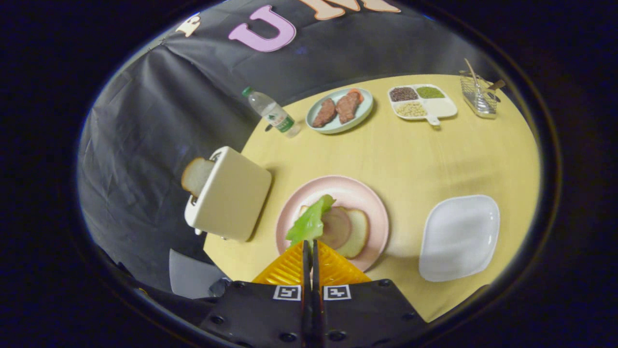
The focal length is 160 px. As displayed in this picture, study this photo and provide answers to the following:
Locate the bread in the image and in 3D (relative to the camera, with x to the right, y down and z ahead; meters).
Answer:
[355,232], at (0.064, 0.091, 0.224)

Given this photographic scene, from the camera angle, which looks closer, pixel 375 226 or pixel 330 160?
pixel 375 226

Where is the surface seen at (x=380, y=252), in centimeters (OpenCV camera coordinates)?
(9.5, 11.6, 18.8)

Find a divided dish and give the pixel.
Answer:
[441, 109]

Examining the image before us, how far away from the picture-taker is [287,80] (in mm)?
614

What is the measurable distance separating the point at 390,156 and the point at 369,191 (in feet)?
0.34

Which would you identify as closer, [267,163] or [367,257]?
[367,257]

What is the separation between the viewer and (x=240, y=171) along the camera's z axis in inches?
13.49

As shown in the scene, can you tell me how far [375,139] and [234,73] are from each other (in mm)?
803

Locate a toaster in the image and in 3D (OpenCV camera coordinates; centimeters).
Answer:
[231, 198], at (-18.4, 4.7, 32.4)

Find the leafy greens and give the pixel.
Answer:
(309, 223)

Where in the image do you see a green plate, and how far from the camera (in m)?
(365,109), 0.366 m

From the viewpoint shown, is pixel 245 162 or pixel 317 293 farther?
pixel 245 162

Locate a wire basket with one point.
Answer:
(477,94)

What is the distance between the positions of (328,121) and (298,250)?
39.2 cm

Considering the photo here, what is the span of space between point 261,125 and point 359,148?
1.922 ft

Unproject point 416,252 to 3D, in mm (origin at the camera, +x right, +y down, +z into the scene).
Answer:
(152, 121, 174)

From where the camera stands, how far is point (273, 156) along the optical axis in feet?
1.64

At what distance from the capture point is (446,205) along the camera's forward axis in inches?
6.84

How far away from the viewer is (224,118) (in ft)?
2.38

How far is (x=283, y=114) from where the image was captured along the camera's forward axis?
42.2cm

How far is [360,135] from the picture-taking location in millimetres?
349

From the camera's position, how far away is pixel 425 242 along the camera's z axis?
0.554ft
